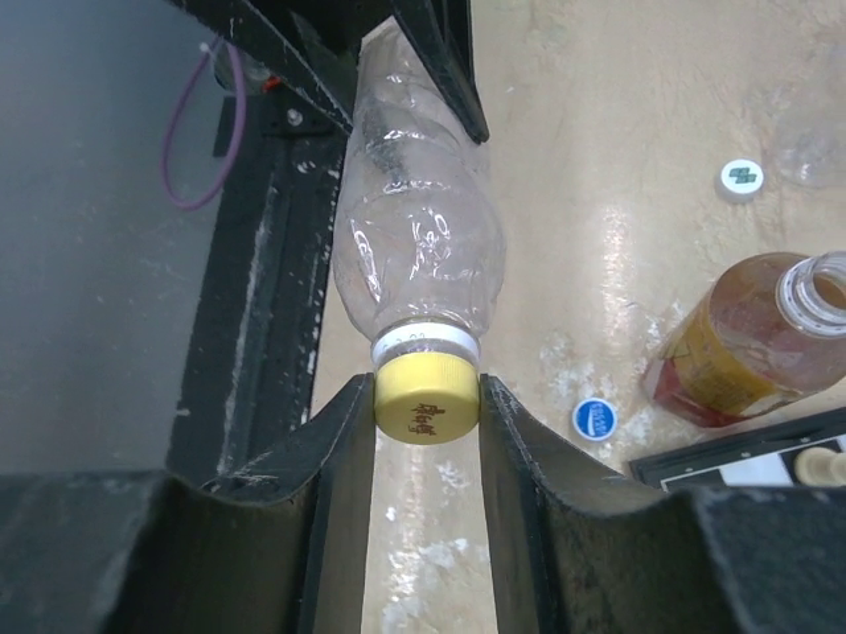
Would the lens need a longer focus distance for the white cap near (738, 181) than for the yellow cap near (427, 390)?
(A) yes
(B) no

A

If a cursor moved straight across the picture from right to left, would it pass the blue cap near (595, 416) before the yellow cap near (427, 390)?
(A) no
(B) yes

B

In 'the blue cap near (595, 416) is ___ the camera than the bottle near (759, 346)', which phrase, closer to or farther from, would make the sentence right?
(A) closer to
(B) farther from

B

To get the yellow cap near (427, 390) sharp after focusing on the blue cap near (595, 416), would the focus have to move farther out?
(A) no
(B) yes

A

Someone named the side of the blue cap near (595, 416) that the white cap near (738, 181) is on and got it wrong. Which side did they name, right or left?
(A) left
(B) right

A

Sweeping a vertical line from the image's left edge toward its right, would it reach the yellow cap near (427, 390) before the bottle near (759, 346)?
(A) no
(B) yes

B

